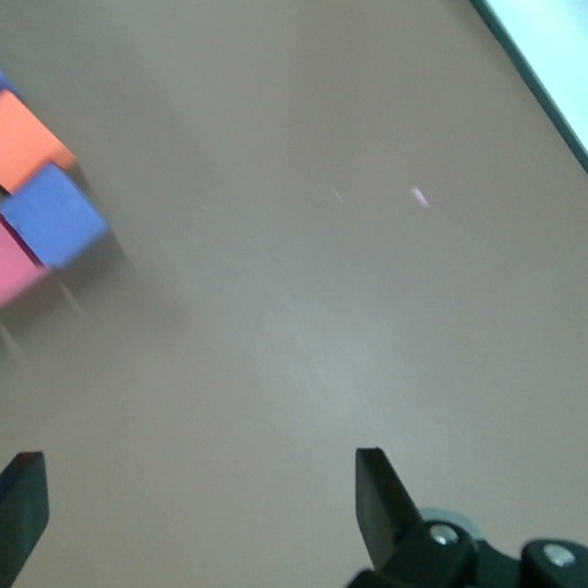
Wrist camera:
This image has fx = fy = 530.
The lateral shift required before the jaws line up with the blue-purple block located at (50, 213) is 0.14 meters to the left.
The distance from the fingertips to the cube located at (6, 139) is 0.36 meters.
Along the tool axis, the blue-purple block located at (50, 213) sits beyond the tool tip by 0.27 meters.
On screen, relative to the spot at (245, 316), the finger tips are lower.
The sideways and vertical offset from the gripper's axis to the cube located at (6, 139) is 0.18 meters to the left and 0.13 meters up.
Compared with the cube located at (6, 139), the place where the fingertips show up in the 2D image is lower.
